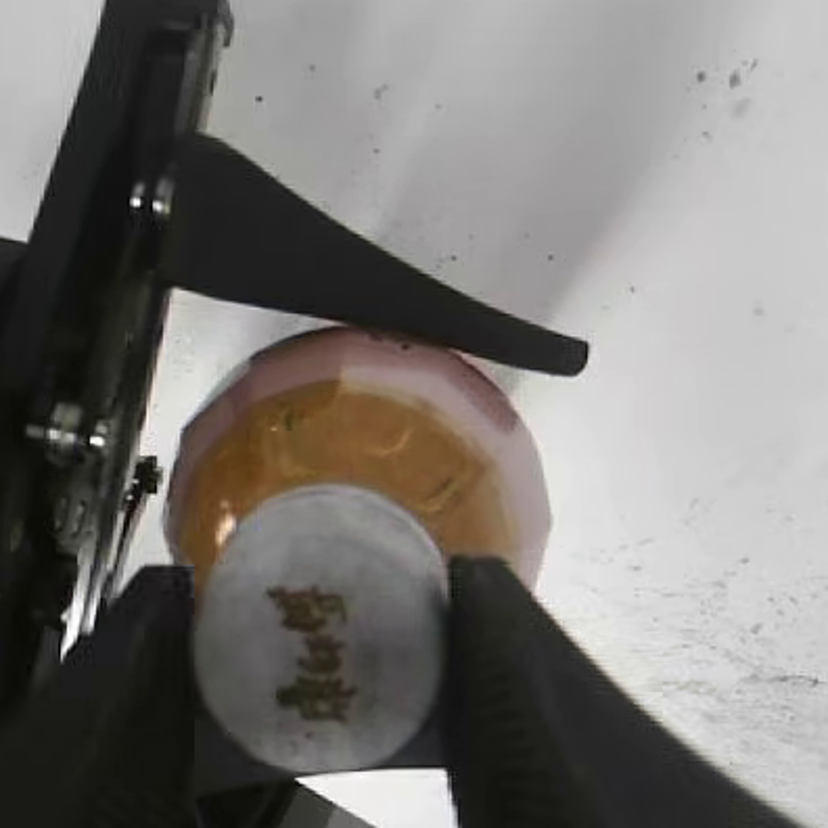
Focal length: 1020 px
Question: I'm trying to aim at the cap at (x=318, y=628) — tell me the sideways and up/down shift. (in metres)
Answer: Left: 0.001 metres, up: 0.008 metres.

